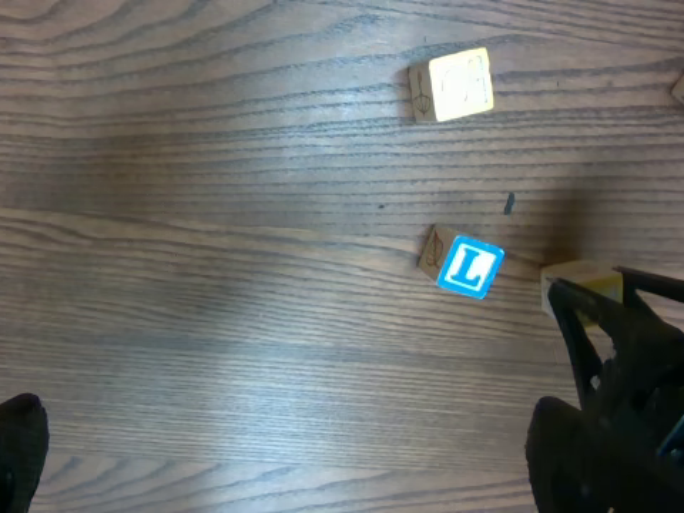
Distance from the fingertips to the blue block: 7.5 inches.
